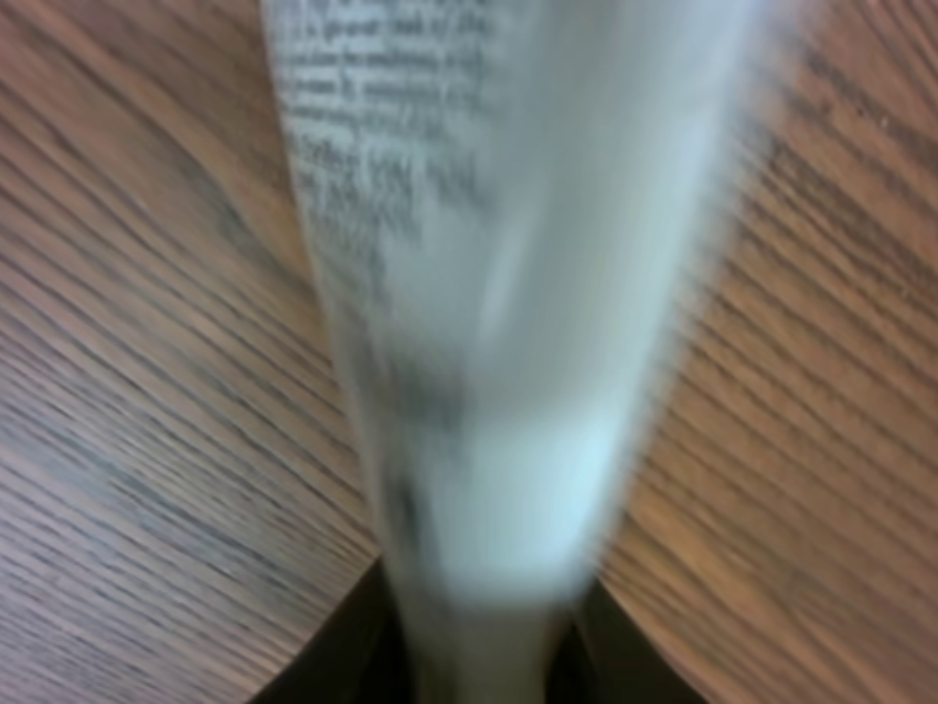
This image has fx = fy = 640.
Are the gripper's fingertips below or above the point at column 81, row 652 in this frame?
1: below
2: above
2
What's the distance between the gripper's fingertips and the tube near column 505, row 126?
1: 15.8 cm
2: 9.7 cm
2
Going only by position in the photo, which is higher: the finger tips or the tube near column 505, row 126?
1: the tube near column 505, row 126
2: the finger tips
1
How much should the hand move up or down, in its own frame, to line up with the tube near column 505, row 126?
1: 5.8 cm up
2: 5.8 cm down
1
